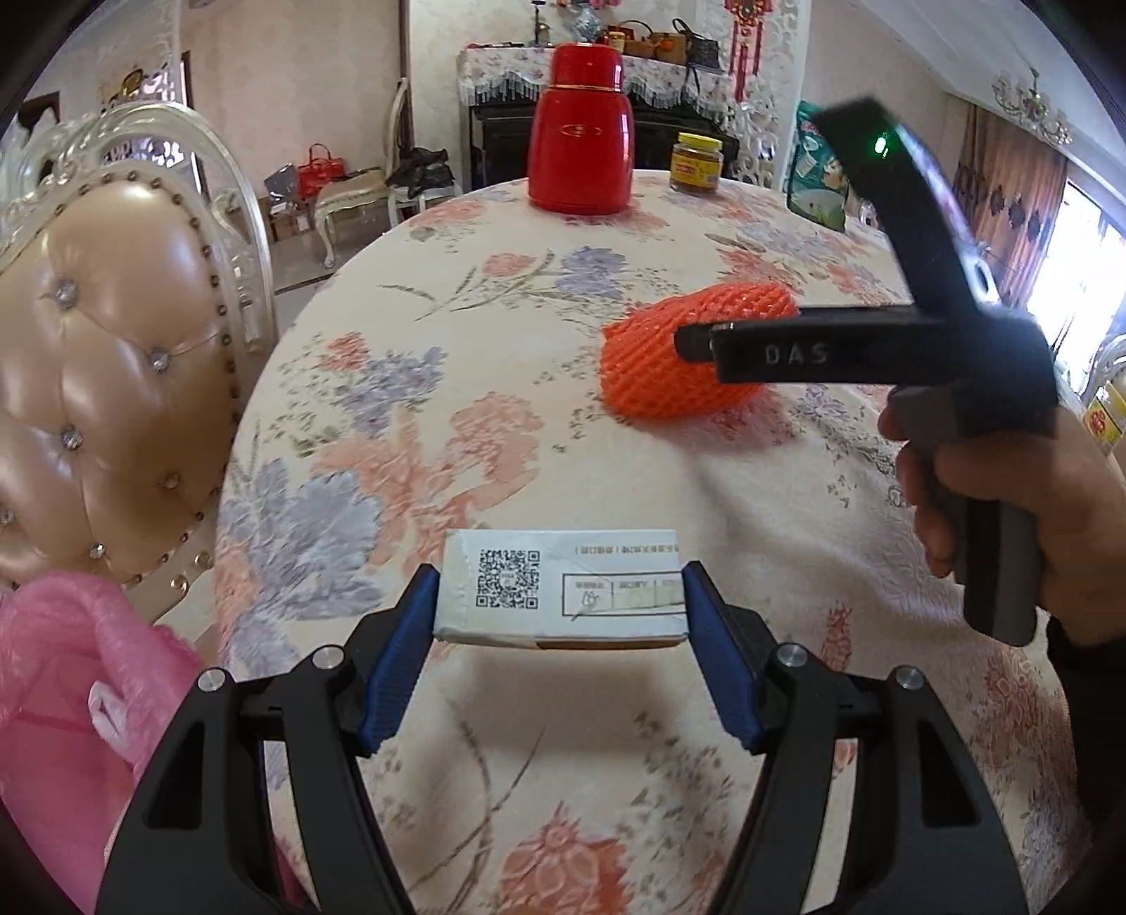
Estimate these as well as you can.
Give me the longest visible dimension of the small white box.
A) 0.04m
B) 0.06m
B

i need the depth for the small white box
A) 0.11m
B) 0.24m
A

